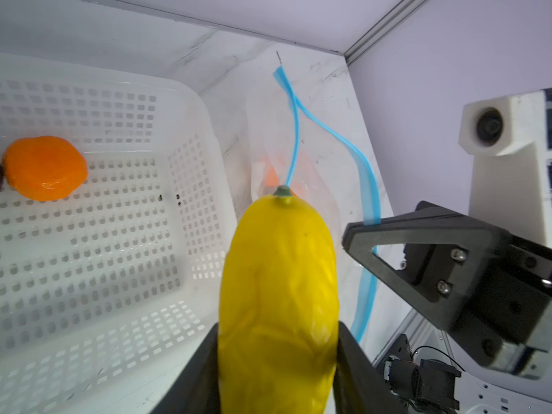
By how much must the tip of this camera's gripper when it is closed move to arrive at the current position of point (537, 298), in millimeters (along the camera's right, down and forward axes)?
(137, -5, 26)

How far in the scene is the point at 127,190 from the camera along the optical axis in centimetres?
30.3

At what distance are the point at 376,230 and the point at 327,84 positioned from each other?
0.567 meters

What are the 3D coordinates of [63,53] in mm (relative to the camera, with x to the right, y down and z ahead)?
(-266, -180, 293)

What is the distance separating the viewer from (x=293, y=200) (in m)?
0.078

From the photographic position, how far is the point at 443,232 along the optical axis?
0.453 feet

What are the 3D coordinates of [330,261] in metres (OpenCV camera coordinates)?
(0.018, 0.016, 0.075)

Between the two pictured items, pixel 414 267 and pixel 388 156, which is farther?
pixel 388 156

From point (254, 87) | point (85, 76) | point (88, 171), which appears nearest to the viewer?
point (85, 76)

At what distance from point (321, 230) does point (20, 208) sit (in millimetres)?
329

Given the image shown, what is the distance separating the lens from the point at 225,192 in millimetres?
271

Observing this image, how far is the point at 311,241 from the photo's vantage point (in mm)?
72

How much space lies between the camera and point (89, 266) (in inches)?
10.63

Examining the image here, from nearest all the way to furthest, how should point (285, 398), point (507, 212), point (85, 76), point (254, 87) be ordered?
point (285, 398) → point (507, 212) → point (85, 76) → point (254, 87)

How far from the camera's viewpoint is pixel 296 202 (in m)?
0.078

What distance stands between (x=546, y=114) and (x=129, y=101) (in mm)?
336

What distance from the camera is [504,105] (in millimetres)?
131

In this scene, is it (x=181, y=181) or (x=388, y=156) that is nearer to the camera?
(x=181, y=181)

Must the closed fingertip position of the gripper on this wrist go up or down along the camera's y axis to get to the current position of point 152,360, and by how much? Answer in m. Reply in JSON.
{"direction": "down", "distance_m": 0.082}

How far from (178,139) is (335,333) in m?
0.293

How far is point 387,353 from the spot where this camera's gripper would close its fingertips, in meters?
0.592

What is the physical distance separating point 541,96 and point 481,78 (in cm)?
56.0

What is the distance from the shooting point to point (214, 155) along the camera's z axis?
0.891 feet

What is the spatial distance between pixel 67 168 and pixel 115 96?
0.277ft

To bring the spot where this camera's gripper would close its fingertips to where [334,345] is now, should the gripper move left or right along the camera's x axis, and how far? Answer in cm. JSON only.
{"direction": "right", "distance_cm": 1.8}

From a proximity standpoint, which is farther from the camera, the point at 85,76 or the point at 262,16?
the point at 262,16

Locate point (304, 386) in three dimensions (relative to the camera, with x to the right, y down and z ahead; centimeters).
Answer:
(0.8, 4.9, 6.8)
